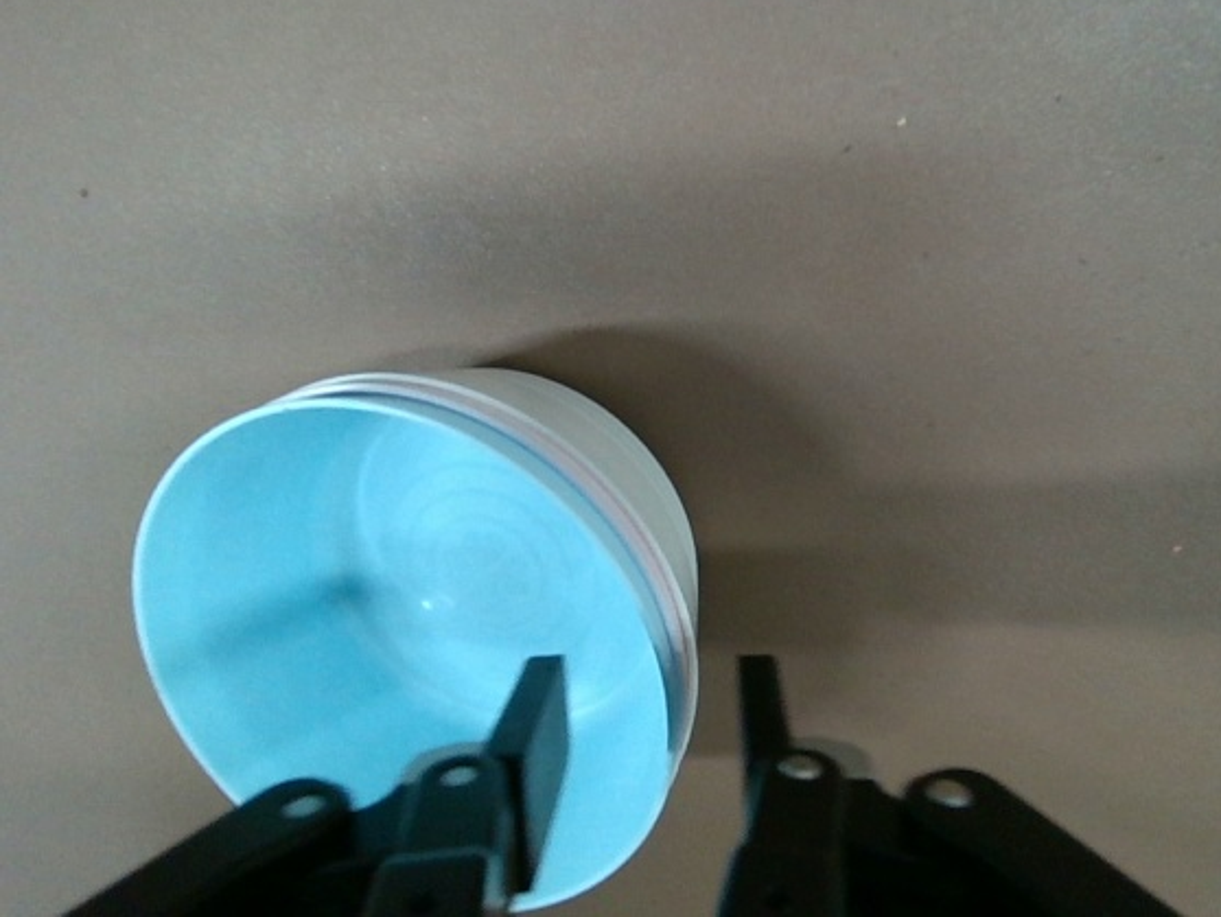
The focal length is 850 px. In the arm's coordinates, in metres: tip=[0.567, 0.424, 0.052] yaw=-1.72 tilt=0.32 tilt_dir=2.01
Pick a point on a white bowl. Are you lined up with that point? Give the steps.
White bowl: pixel (635, 500)
Where the gripper would land: (709, 589)
Offset right in the image ≈ -0.006 m
Offset up in the image ≈ 0.036 m
Image right, in the arm's axes = (cos(yaw), sin(yaw)) = (cos(-1.72), sin(-1.72)) = (-0.149, -0.989)
Image up, in the arm's axes = (-sin(yaw), cos(yaw)) = (0.989, -0.149)
Move = offset right × image right + offset up × image up = -0.006 × (-0.149, -0.989) + 0.036 × (0.989, -0.149) = (0.036, 0.001) m
Goal = tip + move = (0.567, 0.424) + (0.036, 0.001) = (0.603, 0.425) m
Length of the move = √(0.036² + 0.001²) = 0.036 m
Lined up (within 0.02 m)? 0.036 ≥ 0.02, so no
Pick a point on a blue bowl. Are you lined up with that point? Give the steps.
Blue bowl: pixel (408, 635)
Where the gripper would land: (709, 589)
Offset right in the image ≈ -0.080 m
Offset up in the image ≈ -0.020 m
Image right, in the arm's axes = (cos(yaw), sin(yaw)) = (cos(-1.72), sin(-1.72)) = (-0.149, -0.989)
Image up, in the arm's axes = (-sin(yaw), cos(yaw)) = (0.989, -0.149)
Move = offset right × image right + offset up × image up = -0.080 × (-0.149, -0.989) + (-0.020) × (0.989, -0.149) = (-0.008, 0.082) m
Goal = tip + move = (0.567, 0.424) + (-0.008, 0.082) = (0.559, 0.506) m
Length of the move = √((-0.008)² + 0.082²) = 0.082 m
Lined up (within 0.02 m)? 0.082 ≥ 0.02, so no
